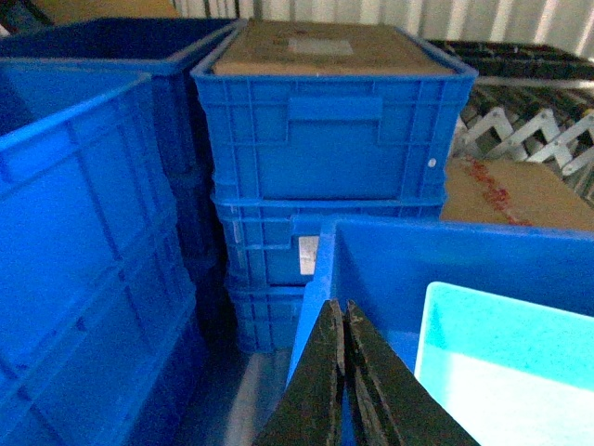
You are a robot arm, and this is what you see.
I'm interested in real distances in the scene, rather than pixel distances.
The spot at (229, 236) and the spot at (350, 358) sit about 45 cm from each other.
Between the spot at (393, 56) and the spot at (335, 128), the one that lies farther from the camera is the spot at (393, 56).
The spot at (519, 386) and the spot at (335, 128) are 36 cm apart.
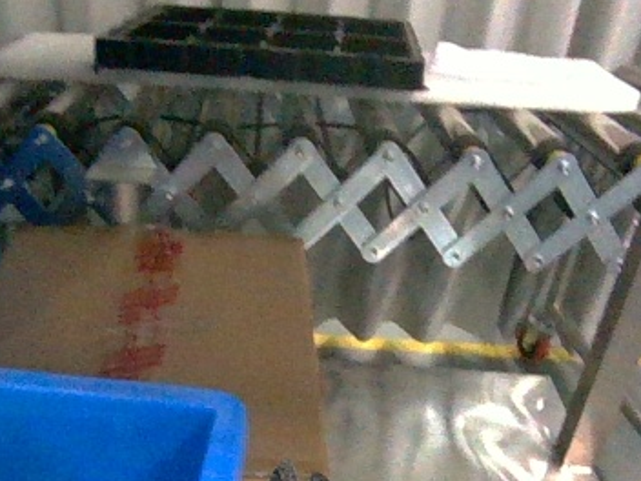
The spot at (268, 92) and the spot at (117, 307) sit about 42 cm from each other.
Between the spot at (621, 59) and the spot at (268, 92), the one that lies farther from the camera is the spot at (621, 59).
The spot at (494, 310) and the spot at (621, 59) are 59 cm apart.
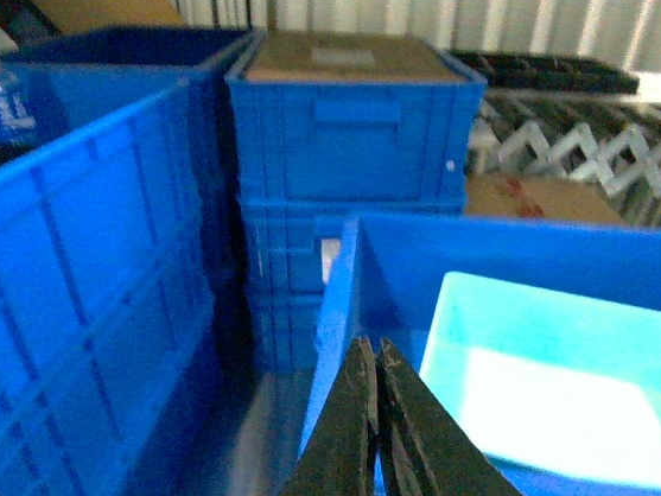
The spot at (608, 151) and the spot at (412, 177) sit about 68 cm from each other.
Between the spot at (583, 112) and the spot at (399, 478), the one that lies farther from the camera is the spot at (583, 112).
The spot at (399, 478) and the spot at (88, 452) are 44 cm apart.
